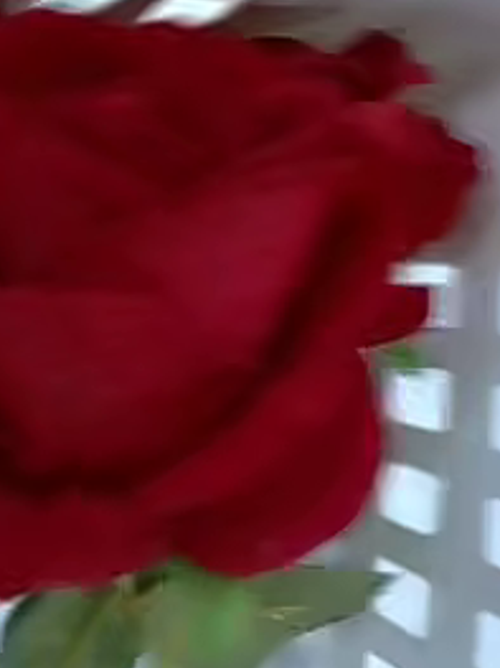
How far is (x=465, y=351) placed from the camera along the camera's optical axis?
0.777ft

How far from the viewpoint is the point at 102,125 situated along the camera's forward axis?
0.479 ft

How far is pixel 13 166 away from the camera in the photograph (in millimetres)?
138

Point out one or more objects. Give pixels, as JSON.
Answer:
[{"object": "roses", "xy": [85, 288]}]

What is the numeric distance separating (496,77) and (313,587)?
4.56 inches

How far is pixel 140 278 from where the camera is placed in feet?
0.446

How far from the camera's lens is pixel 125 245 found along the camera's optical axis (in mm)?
137

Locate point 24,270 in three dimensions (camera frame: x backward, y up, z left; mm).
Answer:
(-137, 9, 32)

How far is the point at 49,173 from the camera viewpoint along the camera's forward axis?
138 mm

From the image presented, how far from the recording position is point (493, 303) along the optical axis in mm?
229

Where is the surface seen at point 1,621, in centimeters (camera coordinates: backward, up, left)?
(-24.2, -7.0, 6.1)

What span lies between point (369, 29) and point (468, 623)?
13.5 cm

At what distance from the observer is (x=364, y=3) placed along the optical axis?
189 mm
